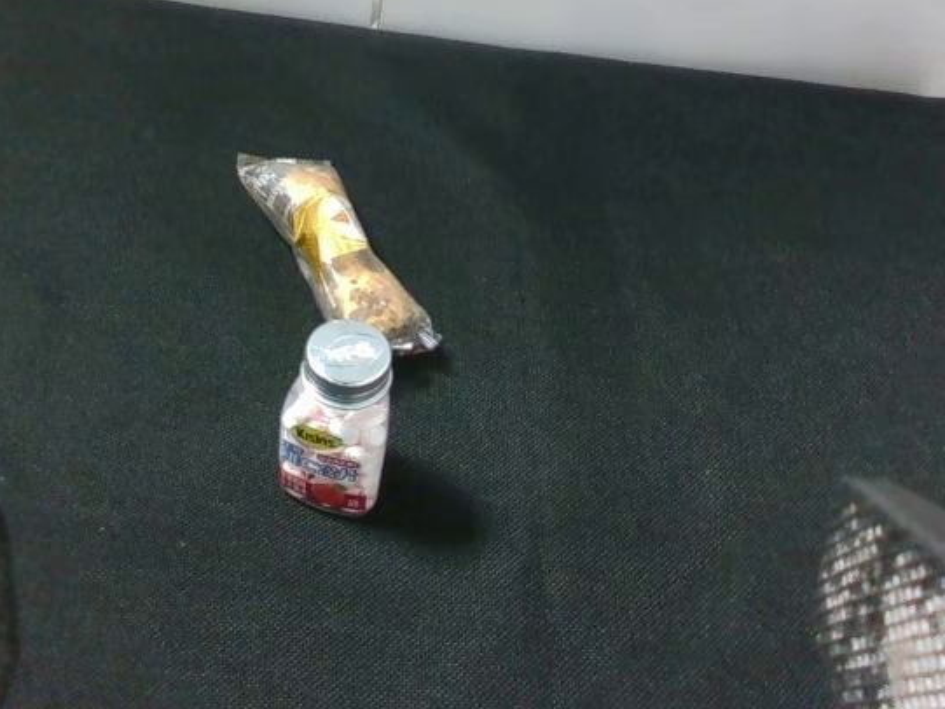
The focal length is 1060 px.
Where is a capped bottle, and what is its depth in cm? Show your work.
Pixel: (336, 426)
Edges: (281, 407), (388, 422)
Size in the image = sqrt((388 - 281)**2 + (422 - 407)**2) = 108 px
True size ~ 4.1 cm
Distance = focal length * true size / size in the image = 1060 * 4.1 / 108 = 40.2 cm
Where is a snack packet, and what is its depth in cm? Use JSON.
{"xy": [336, 254], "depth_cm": 47.3}
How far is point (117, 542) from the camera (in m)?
0.41
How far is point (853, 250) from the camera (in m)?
0.56
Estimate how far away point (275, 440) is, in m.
0.45
